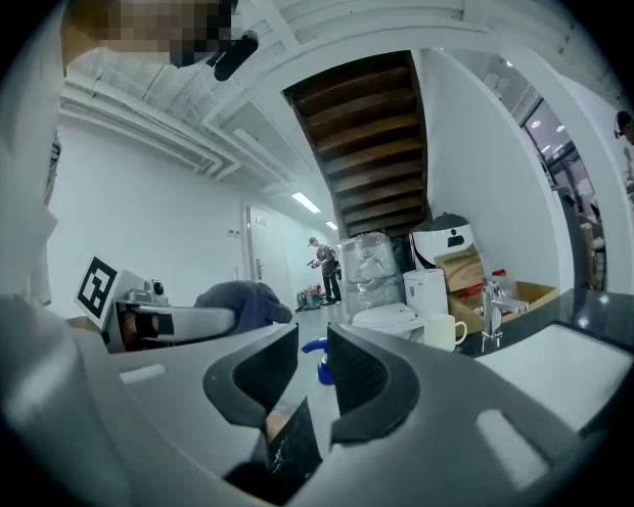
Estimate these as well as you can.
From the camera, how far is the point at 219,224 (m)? Approximately 1.76 m.
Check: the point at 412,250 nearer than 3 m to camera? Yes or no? Yes.
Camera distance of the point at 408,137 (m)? Approximately 1.34 m.
